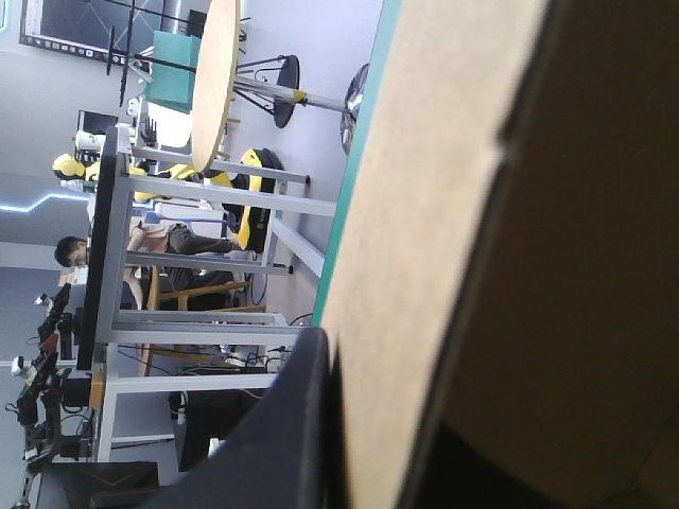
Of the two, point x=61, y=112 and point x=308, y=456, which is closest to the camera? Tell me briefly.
Point x=308, y=456.
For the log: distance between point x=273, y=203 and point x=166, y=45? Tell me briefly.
Just about 10.2 ft.
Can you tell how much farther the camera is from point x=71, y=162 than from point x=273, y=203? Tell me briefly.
Point x=71, y=162 is farther by 7.9 ft.
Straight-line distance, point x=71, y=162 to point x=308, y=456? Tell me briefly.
That's roughly 16.5 ft.
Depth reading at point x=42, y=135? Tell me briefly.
17.0 ft.
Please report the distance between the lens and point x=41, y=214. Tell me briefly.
Around 17.3 ft.
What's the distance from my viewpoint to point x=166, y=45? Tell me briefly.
Close to 15.0 ft.
